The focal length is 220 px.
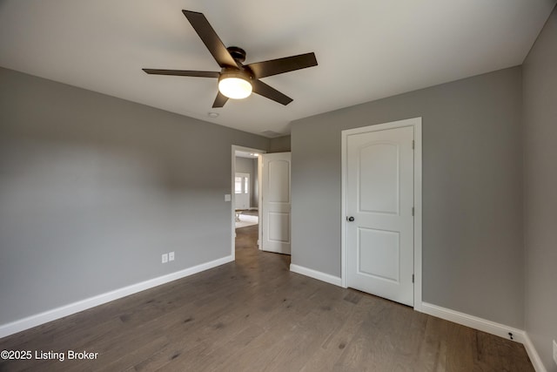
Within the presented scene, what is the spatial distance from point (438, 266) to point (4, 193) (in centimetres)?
423

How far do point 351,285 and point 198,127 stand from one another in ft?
10.6

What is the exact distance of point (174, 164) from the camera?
3.19 meters

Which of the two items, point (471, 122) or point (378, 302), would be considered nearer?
point (471, 122)

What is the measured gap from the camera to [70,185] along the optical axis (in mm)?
2330

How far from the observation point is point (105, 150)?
101 inches

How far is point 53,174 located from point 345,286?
3.58 metres

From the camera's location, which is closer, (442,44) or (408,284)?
(442,44)

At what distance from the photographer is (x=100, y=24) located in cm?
148

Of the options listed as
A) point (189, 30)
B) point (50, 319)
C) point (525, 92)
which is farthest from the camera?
point (50, 319)

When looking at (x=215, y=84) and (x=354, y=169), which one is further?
(x=354, y=169)

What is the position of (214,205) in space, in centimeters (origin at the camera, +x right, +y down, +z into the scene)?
(-109, 33, 373)

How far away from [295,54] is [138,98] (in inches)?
81.1

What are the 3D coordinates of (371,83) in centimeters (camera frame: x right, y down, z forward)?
(96, -106, 225)

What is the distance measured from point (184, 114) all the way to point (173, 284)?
2457mm

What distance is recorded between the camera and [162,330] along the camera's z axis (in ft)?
6.75

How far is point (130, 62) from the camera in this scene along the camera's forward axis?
1.91 metres

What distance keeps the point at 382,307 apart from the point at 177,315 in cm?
225

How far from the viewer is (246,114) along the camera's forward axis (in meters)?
3.24

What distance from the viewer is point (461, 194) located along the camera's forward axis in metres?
2.13

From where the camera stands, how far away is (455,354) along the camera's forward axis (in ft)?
5.78

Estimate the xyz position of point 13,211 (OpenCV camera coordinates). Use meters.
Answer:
(-2.47, 0.23, 2.03)

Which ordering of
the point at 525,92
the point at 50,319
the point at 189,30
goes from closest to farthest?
the point at 189,30
the point at 525,92
the point at 50,319
